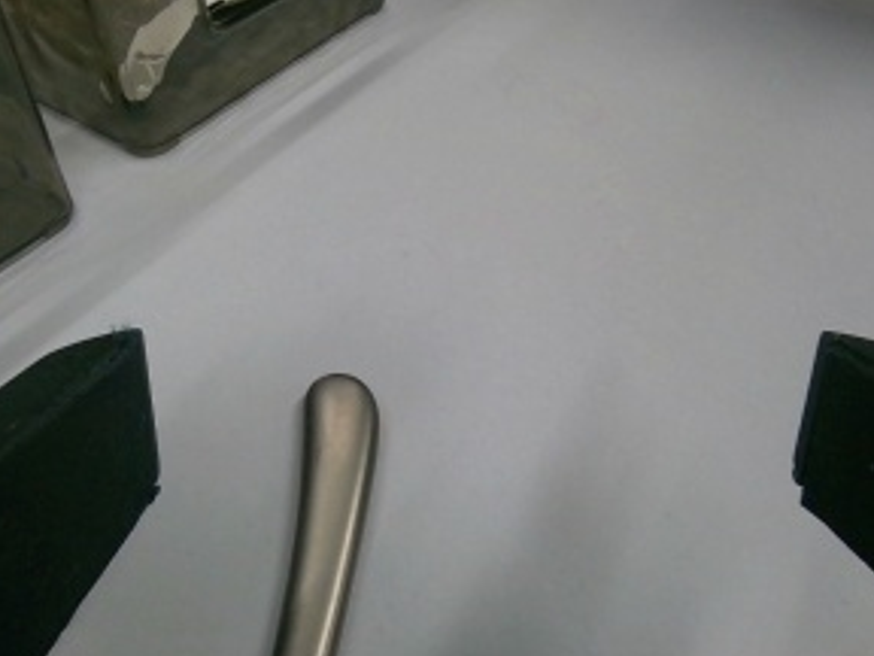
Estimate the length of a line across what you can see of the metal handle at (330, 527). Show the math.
True size: about 1.4 cm
Endpoints: (297, 523), (360, 531)
Size in the image = sqrt((360 - 297)^2 + (531 - 523)^2) = 64 px
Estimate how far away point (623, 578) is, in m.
0.14
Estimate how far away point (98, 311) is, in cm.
18.1
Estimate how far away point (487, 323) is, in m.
0.19
